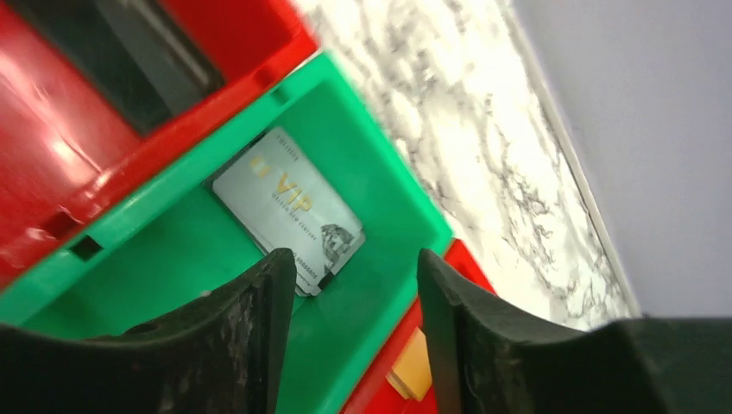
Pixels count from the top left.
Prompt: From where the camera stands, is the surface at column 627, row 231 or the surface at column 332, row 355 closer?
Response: The surface at column 332, row 355

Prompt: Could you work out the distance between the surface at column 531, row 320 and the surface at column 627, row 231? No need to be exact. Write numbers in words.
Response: Five hundred twelve millimetres

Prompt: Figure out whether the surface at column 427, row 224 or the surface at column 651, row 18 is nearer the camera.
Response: The surface at column 427, row 224

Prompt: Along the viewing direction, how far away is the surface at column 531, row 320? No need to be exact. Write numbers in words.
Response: Seventy-seven millimetres

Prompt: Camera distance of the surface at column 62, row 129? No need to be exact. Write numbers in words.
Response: One hundred seventy-four millimetres

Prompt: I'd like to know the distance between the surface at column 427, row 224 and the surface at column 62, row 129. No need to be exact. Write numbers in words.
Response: One hundred eighty-three millimetres

